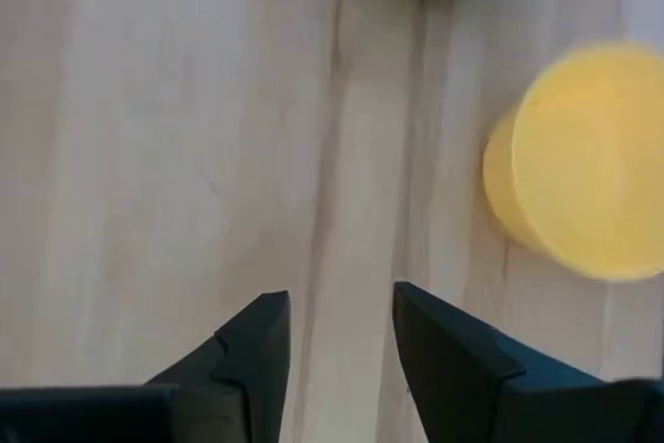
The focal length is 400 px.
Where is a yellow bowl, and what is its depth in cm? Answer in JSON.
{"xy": [587, 165], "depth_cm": 24.1}
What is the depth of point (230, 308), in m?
0.21
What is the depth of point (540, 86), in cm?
20.4
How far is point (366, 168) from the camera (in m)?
0.23
